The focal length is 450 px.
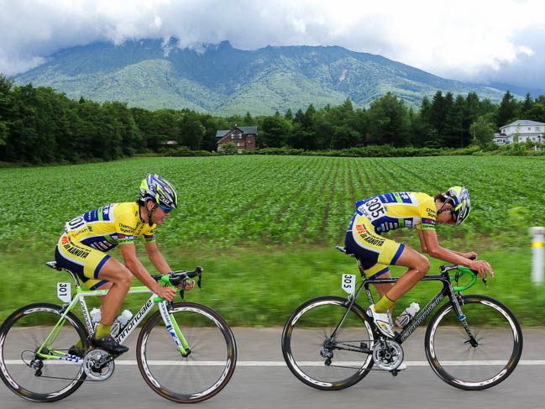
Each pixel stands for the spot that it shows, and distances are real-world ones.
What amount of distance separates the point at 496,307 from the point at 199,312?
99.8 inches

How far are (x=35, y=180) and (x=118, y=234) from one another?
4274cm

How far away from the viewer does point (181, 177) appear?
42914 mm

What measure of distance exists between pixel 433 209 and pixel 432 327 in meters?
1.03

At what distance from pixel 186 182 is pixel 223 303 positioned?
31.7 metres

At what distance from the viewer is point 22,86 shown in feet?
226

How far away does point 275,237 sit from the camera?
13.0 m

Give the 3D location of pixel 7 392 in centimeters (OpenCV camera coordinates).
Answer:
(-229, 163, 393)

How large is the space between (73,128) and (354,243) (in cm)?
8104

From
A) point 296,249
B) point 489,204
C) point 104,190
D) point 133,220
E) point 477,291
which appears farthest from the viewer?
point 104,190

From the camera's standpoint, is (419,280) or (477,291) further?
(477,291)

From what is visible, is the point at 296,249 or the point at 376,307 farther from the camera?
the point at 296,249

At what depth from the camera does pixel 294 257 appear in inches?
335

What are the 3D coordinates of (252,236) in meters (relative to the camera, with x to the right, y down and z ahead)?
(-0.58, 0.91, 13.00)

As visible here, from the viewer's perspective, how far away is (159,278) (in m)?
3.87

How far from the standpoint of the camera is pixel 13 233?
14375 millimetres

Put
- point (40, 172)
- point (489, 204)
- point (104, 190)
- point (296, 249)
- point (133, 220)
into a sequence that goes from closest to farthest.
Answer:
1. point (133, 220)
2. point (296, 249)
3. point (489, 204)
4. point (104, 190)
5. point (40, 172)

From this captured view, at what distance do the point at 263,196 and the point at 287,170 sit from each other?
23356 millimetres

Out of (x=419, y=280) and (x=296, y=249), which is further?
(x=296, y=249)

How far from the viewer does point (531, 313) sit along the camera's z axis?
17.9ft

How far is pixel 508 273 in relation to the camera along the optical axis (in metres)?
6.87

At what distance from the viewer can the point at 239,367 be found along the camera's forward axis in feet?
14.1

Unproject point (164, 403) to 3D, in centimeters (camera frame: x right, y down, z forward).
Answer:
(-89, 164, 375)
